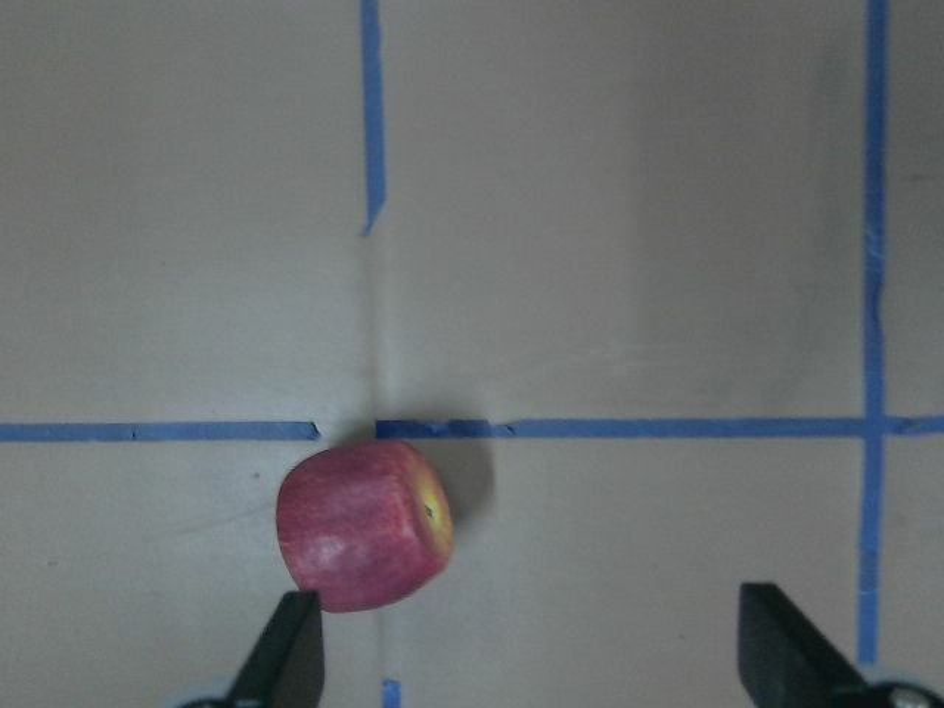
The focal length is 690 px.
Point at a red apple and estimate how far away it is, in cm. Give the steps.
Position in the image: (362, 509)
Edges: (278, 541), (448, 511)
Size in the image = sqrt((448 - 278)^2 + (541 - 511)^2) = 173 px
Actual size: about 7.7 cm
Depth = focal length * actual size / size in the image = 690 * 7.7 / 173 = 30.7 cm
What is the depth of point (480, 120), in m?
0.341
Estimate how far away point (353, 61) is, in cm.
34.4
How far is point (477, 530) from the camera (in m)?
0.360
